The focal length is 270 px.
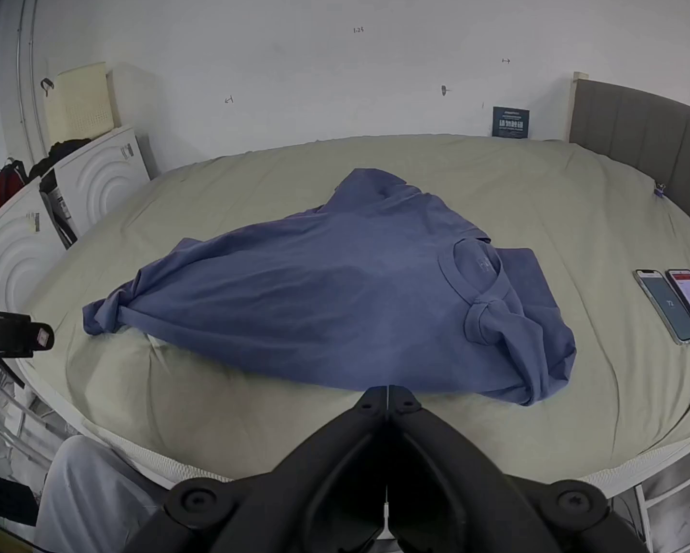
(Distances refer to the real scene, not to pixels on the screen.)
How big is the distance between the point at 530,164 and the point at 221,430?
2.717 feet

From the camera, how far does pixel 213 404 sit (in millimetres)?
237

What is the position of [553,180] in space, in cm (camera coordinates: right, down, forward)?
(48.0, -22.9, 48.5)

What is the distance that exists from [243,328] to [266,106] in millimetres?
1180

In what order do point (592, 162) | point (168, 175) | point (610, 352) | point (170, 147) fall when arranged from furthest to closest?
point (170, 147), point (168, 175), point (592, 162), point (610, 352)

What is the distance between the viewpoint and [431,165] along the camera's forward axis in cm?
62.2

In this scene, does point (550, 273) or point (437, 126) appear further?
point (437, 126)

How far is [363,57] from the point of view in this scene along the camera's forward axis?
0.888 meters

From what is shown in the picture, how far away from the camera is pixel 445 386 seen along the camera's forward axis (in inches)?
8.10

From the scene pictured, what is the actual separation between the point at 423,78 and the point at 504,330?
111.8cm

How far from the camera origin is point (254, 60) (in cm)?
94.3

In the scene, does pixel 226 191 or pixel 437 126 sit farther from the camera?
pixel 437 126

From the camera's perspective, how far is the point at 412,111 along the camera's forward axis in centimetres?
99.8

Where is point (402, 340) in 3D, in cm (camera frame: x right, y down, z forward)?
(5.1, 5.9, 24.2)

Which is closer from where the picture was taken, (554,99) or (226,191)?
(226,191)

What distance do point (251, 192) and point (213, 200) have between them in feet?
0.377

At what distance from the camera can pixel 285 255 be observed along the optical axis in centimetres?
35.4

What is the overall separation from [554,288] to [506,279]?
3.33 inches

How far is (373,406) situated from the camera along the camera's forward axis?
9.2 centimetres

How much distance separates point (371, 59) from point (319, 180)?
2.349ft

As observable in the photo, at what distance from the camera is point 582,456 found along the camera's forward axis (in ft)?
0.431

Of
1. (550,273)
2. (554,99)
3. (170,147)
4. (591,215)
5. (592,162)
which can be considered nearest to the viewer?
(550,273)

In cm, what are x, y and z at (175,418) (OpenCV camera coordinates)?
(-18.0, 14.2, 22.6)
